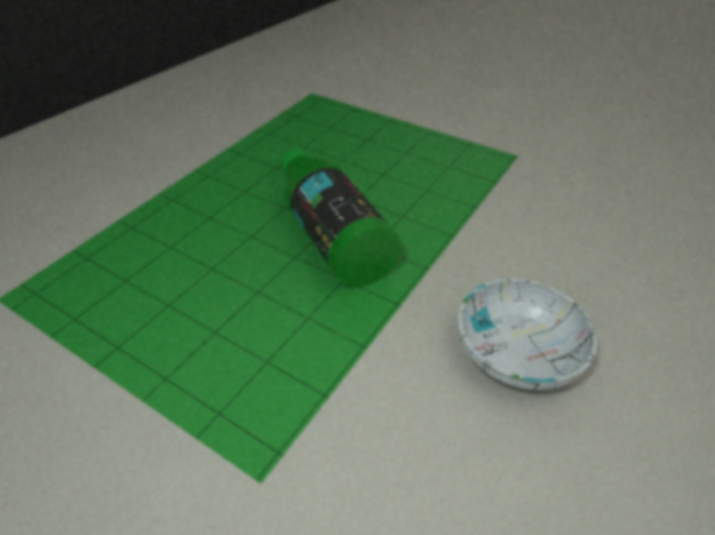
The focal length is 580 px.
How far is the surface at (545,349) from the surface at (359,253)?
15 cm

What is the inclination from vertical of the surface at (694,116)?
90°

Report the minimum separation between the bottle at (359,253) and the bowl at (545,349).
7 cm

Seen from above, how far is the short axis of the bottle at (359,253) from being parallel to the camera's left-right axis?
28°

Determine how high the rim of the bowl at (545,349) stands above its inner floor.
2 cm

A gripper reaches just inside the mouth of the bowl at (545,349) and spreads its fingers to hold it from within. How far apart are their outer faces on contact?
9 cm

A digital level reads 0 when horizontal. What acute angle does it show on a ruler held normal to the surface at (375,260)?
0°

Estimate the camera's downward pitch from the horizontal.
43°

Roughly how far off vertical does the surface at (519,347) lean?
90°

